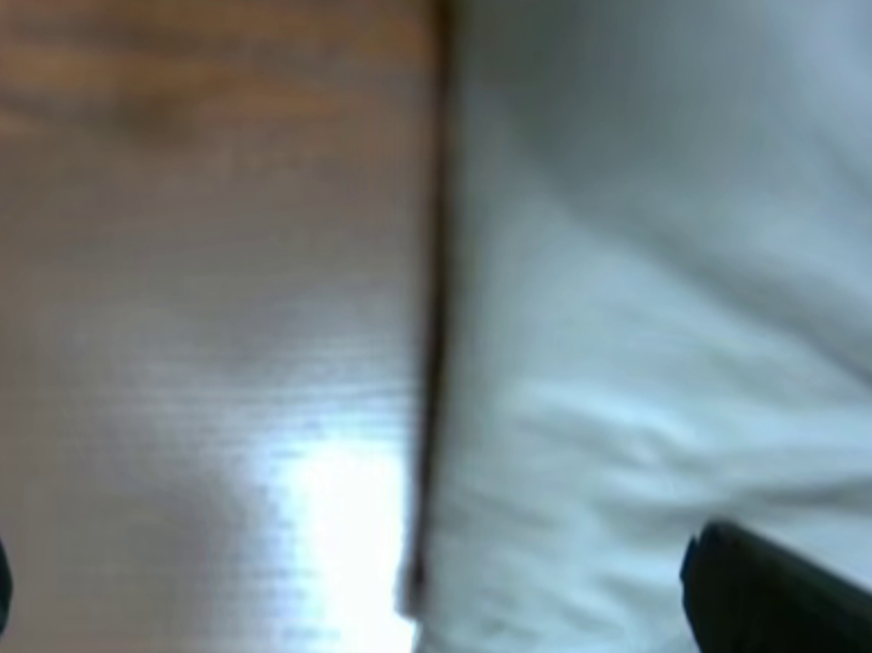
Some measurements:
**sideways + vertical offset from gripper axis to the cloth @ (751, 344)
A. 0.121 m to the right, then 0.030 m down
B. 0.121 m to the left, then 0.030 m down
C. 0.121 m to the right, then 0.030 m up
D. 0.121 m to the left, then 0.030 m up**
A. 0.121 m to the right, then 0.030 m down

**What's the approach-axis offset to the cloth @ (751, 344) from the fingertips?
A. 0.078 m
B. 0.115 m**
B. 0.115 m

